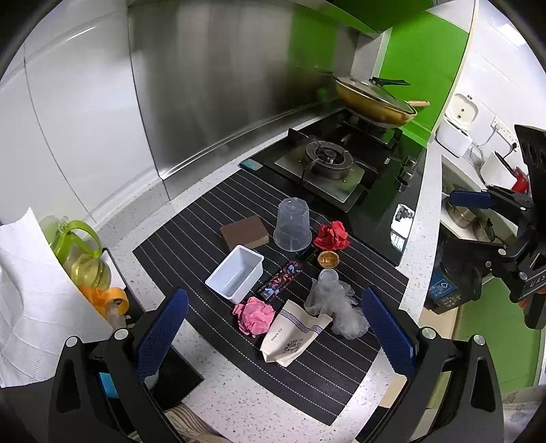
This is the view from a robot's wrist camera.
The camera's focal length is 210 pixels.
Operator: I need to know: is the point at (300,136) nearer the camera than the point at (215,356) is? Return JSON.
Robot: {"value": false}
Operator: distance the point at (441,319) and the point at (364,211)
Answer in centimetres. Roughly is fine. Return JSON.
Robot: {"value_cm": 132}
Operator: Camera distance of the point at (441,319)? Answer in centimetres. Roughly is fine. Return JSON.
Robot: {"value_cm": 103}
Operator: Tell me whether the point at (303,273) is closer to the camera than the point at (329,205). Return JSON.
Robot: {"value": true}
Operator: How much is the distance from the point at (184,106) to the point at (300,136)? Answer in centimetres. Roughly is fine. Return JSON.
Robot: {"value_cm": 29}
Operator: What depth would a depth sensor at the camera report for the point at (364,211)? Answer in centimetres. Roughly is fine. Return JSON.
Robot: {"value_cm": 42}
